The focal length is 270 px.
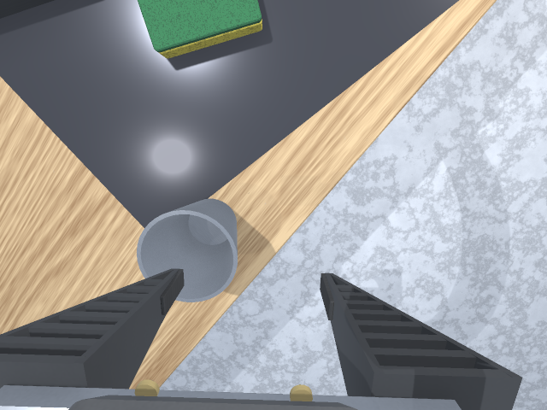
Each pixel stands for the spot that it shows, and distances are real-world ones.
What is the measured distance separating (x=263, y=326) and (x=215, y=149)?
1.172m

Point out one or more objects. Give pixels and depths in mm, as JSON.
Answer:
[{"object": "cup", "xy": [192, 248], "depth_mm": 262}, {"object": "sponge", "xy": [197, 23], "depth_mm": 208}]

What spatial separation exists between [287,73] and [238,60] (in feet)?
0.150

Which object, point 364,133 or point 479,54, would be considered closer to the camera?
point 364,133

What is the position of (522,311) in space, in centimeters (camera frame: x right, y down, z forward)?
(115.5, 49.3, 123.5)

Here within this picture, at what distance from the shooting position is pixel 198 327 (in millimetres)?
308

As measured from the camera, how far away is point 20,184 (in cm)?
26.5

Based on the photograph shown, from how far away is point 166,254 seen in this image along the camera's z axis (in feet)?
0.745

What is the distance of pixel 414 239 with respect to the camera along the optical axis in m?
1.142

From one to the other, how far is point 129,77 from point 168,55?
43 mm

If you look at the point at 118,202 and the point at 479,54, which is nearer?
the point at 118,202

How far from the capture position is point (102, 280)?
11.51 inches

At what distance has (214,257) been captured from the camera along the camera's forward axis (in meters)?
0.255

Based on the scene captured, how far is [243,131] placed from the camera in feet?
0.830

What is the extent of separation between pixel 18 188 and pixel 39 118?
0.076 metres

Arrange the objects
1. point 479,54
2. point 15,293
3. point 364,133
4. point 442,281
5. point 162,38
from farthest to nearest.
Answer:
point 442,281, point 479,54, point 15,293, point 364,133, point 162,38

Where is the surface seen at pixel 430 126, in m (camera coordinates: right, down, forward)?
(0.603, -0.301, 1.024)

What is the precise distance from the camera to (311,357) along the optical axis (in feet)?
4.247
